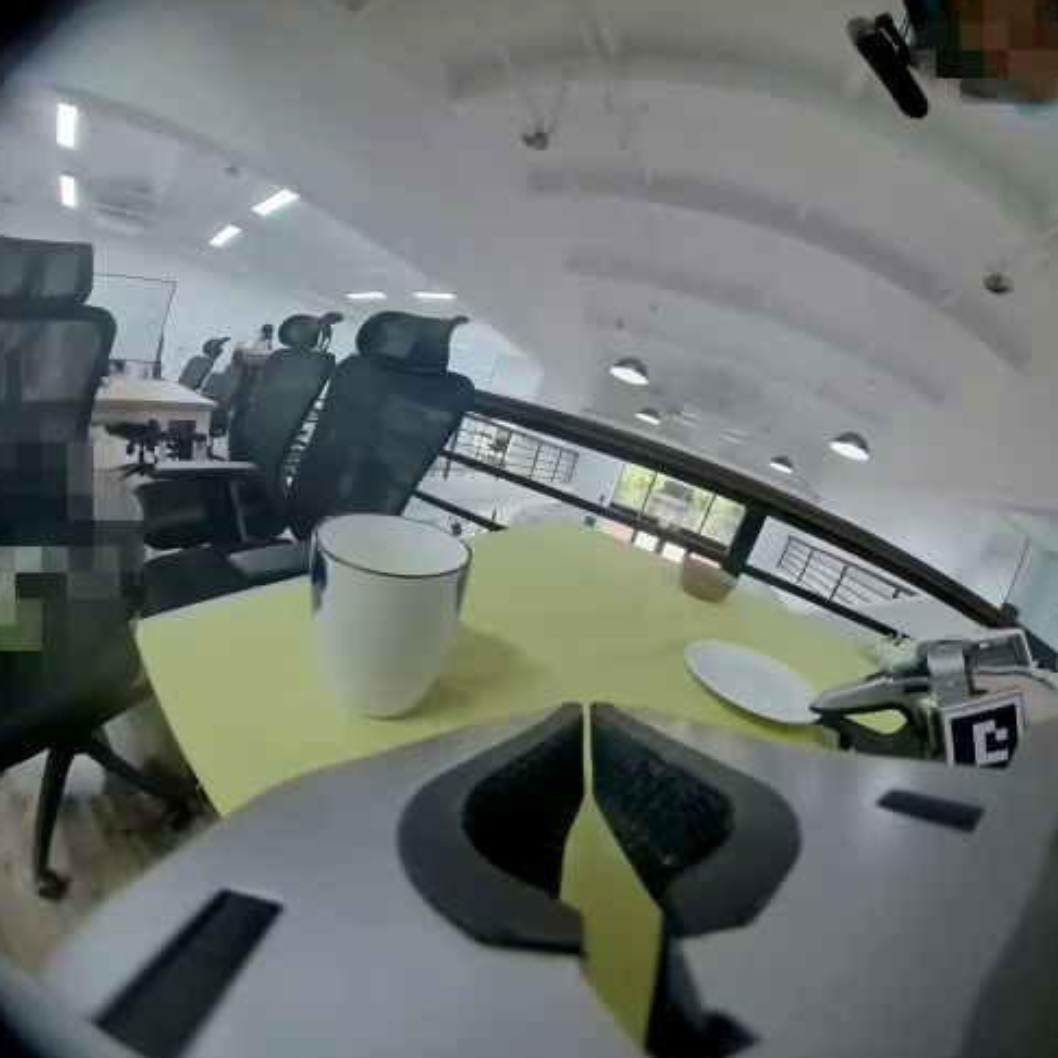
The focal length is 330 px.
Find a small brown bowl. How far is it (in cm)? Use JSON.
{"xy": [704, 573], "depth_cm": 53.7}
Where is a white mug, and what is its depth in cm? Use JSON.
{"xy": [386, 612], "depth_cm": 12.4}
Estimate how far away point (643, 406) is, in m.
5.936
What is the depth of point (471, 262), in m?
2.572
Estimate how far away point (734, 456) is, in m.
5.867
